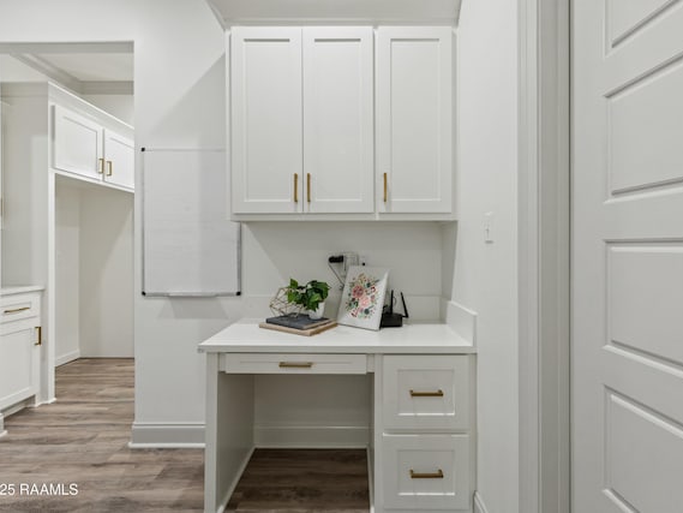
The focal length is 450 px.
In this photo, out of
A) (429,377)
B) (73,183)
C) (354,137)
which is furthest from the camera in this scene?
(73,183)

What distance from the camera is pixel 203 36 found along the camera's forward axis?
2590 millimetres

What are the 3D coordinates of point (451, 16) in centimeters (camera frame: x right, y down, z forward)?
(54, -117, 217)

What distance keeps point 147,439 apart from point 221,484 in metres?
0.85

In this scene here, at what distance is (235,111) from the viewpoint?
2230 millimetres

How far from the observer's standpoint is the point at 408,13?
7.13 ft

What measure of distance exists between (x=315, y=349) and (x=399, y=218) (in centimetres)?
77

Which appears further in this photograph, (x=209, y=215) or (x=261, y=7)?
(x=209, y=215)

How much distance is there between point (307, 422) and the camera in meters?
2.60

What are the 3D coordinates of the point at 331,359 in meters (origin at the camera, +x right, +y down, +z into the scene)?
(-0.04, 0.44, 1.92)

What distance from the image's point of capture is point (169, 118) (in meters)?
2.61

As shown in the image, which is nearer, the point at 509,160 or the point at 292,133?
the point at 509,160

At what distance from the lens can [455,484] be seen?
6.06 ft

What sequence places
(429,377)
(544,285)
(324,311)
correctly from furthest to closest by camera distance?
(324,311)
(429,377)
(544,285)

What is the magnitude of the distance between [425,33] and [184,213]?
5.27 ft

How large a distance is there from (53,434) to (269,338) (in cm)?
176

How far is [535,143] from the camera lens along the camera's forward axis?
4.15 ft

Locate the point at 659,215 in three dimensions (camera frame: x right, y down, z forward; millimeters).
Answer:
(661, -85, 915)

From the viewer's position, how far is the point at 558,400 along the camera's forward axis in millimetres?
1254

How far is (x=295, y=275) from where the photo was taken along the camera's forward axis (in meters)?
2.60

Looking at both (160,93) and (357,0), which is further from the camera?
(160,93)

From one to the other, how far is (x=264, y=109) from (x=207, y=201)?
675 mm

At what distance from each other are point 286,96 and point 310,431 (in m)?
1.83
